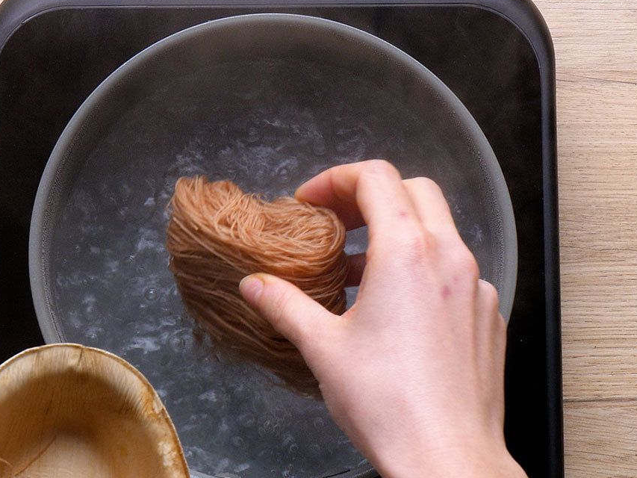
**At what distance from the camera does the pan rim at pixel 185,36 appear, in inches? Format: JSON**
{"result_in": 19.9}

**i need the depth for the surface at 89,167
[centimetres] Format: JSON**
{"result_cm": 53.7}

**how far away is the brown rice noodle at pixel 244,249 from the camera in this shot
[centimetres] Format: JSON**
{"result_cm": 52.3}

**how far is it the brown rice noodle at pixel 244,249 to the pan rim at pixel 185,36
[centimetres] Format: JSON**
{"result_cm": 10.0}

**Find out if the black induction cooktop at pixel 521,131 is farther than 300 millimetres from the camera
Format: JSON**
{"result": true}

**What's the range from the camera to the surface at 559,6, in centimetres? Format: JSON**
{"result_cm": 59.7}

